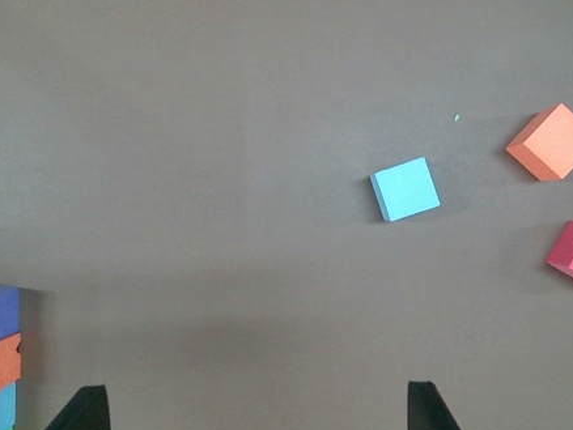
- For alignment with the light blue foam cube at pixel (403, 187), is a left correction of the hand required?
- Nope
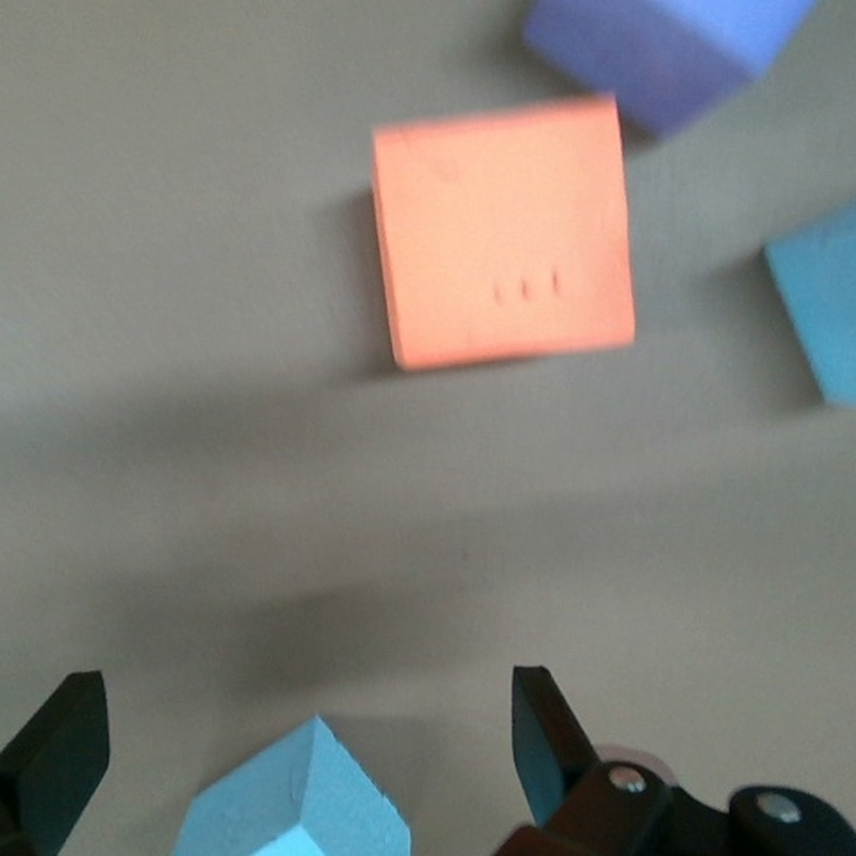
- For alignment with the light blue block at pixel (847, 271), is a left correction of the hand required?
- Nope
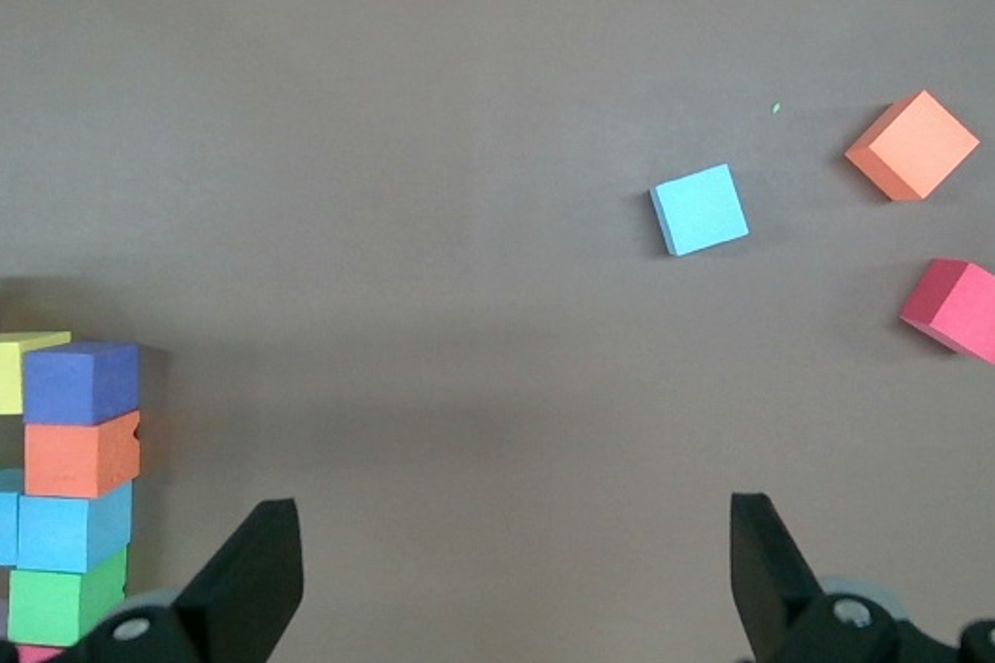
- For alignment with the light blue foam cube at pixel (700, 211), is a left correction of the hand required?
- Nope
